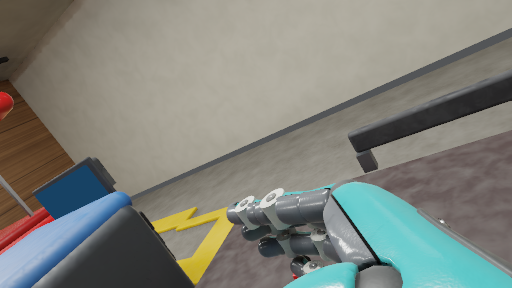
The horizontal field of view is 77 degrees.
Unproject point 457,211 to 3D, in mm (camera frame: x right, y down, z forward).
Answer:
(399, 133, 633)

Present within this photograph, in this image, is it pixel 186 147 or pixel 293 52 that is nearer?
pixel 293 52

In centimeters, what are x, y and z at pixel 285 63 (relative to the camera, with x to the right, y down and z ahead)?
(47.7, -130.2, 517.3)

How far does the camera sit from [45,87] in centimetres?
746.9

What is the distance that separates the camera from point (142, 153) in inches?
288.30

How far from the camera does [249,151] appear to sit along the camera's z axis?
5646 millimetres

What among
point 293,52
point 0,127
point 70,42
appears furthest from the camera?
point 0,127

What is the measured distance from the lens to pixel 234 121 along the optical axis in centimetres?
603.2

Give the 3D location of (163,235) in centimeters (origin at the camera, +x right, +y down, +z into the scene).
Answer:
(-123.4, 122.1, 426.8)

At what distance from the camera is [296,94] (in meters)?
5.348

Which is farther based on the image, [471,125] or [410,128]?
[471,125]

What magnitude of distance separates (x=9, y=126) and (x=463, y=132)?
8919mm

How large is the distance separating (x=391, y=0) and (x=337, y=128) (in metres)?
1.863

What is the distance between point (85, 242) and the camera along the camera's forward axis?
0.968 m

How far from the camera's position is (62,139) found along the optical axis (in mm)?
8133

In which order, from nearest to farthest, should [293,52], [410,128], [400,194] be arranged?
[400,194] → [410,128] → [293,52]

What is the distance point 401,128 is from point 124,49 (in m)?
6.321

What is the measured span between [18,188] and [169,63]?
15.291 ft

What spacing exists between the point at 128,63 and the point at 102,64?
67.8 centimetres

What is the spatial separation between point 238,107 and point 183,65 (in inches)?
50.04

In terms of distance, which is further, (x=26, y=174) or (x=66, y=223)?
(x=26, y=174)

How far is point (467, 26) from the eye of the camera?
410.3cm

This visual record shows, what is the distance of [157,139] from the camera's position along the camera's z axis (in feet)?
22.815
